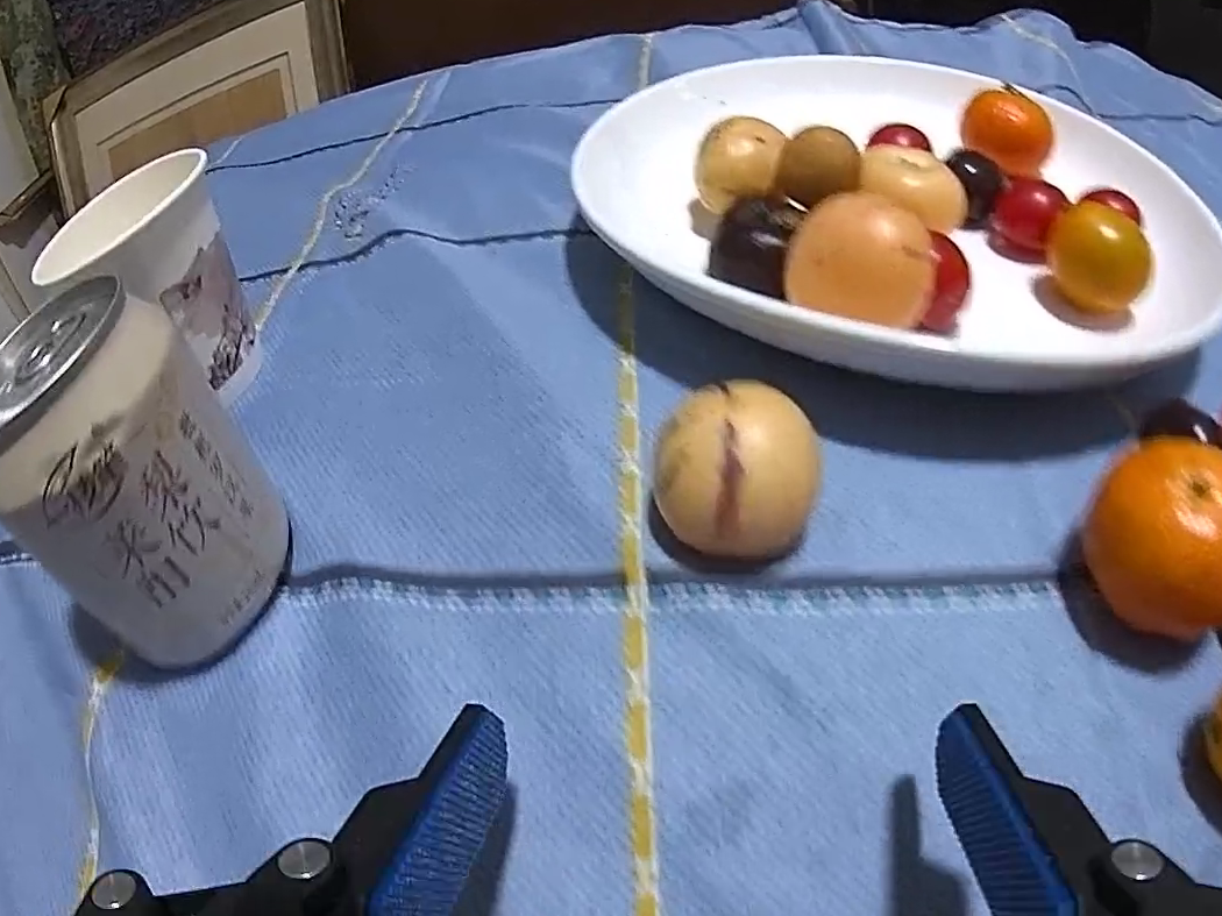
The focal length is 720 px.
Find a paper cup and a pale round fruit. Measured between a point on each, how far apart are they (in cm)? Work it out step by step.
Paper cup: at (150, 227), depth ≈ 14.7 cm
Pale round fruit: at (739, 454), depth ≈ 14.9 cm
Difference across the image ≈ 18.8 cm
Depth difference = 14.9 - 14.7 = 0.2 cm
Total distance = √(difference across the image² + depth difference²) = √(18.8² + 0.2²) = 18.8 cm
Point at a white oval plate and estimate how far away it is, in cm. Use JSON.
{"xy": [636, 154], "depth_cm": 25.9}
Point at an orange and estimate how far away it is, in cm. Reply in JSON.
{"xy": [1179, 538], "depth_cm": 12.9}
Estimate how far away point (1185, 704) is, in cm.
14.4
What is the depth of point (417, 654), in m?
0.16
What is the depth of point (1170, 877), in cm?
6.5
